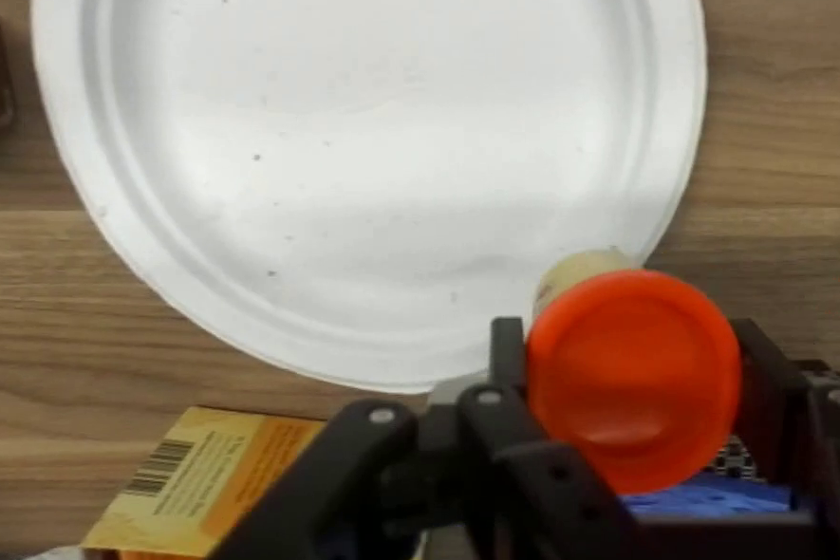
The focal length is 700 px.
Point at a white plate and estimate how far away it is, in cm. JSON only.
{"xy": [374, 102], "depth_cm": 24.8}
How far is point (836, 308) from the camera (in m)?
0.269
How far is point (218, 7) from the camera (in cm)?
23.8
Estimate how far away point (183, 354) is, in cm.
29.1
